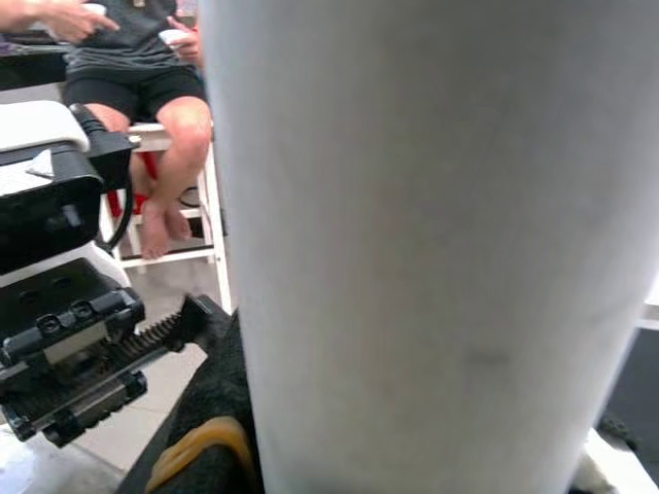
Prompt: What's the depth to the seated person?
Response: Approx. 1.040 m.

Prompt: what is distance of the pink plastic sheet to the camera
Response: I can't find the pink plastic sheet in this picture.

